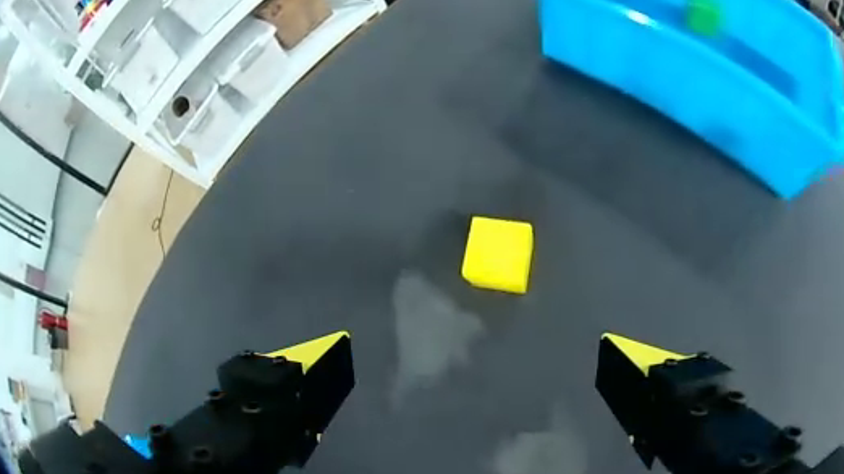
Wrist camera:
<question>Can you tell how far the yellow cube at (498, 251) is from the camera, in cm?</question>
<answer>16.5</answer>
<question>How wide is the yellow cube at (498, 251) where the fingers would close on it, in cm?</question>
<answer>3.1</answer>
